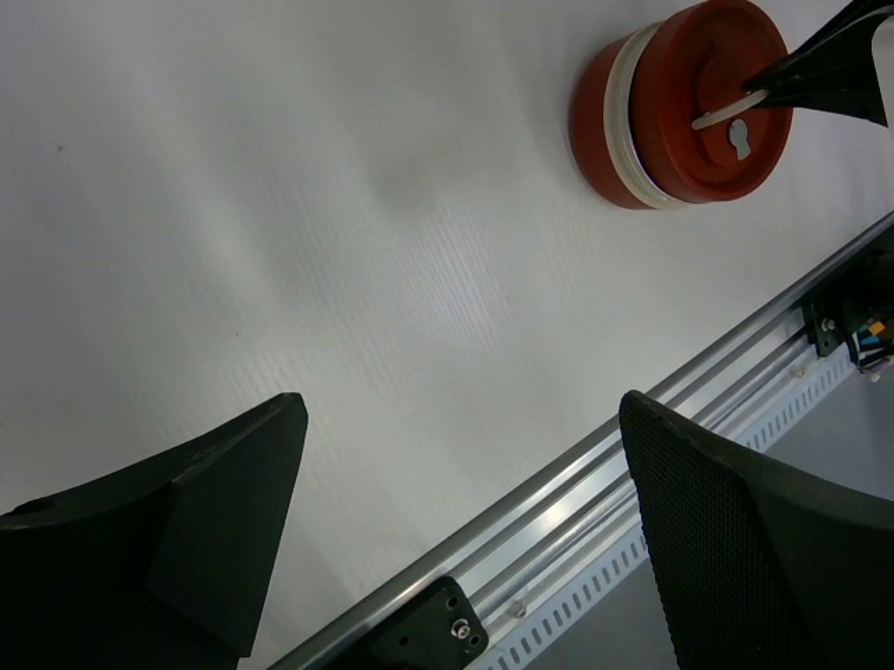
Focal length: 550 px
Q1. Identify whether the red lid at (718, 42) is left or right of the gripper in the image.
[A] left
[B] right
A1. B

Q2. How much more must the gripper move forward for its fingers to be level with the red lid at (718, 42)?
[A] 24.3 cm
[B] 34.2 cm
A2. A

